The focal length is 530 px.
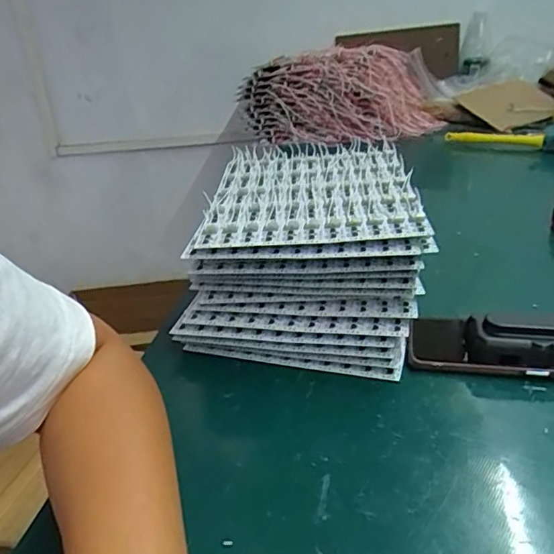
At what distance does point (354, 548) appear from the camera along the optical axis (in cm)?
30.9

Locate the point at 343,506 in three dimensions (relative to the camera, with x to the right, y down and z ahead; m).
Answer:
(0.042, 0.144, 0.336)

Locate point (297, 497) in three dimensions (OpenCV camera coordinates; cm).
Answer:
(1.3, 14.2, 34.3)

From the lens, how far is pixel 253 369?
1.540ft

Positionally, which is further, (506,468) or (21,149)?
(21,149)

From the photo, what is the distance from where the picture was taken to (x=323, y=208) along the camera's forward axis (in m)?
0.500

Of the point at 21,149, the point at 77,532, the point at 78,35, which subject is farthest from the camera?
the point at 21,149

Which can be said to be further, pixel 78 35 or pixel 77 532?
pixel 78 35

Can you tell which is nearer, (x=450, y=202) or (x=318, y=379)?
(x=318, y=379)

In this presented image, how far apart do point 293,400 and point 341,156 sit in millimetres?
307

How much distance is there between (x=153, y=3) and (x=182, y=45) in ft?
0.405

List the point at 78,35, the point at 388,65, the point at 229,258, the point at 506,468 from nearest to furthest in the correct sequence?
the point at 506,468 < the point at 229,258 < the point at 388,65 < the point at 78,35

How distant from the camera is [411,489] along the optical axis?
343 mm

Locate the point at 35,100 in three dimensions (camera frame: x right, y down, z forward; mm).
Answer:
(-688, -501, 1521)

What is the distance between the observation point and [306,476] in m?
0.360

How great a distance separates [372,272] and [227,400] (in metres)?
0.159

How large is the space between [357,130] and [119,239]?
909 mm

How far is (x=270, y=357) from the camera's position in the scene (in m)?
0.473

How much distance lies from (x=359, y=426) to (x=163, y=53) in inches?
47.55

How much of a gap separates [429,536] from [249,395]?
17.7cm

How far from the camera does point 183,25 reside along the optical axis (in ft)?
4.248

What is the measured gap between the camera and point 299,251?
445mm

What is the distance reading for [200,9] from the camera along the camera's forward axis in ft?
4.137
